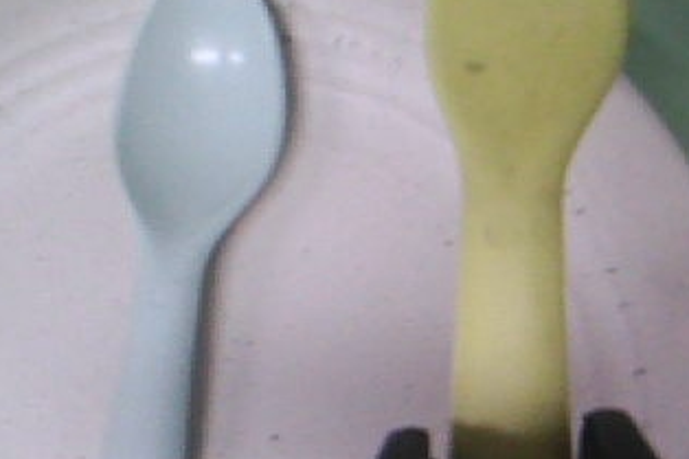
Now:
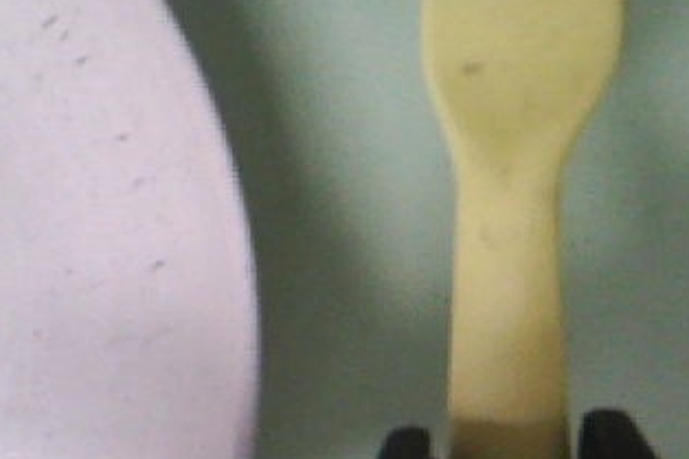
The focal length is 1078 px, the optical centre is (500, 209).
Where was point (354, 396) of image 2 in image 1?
out of view
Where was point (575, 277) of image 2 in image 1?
out of view
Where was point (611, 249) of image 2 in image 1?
out of view
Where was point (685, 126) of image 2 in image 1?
out of view
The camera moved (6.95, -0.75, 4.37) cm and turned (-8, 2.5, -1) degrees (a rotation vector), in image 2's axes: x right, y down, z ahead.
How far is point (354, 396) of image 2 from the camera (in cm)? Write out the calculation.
Same point in image 1: out of view, so can't triangulate
Depth ≈ 17.3 cm
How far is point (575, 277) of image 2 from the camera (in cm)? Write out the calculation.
Same point in image 1: out of view, so can't triangulate
Depth ≈ 17.5 cm
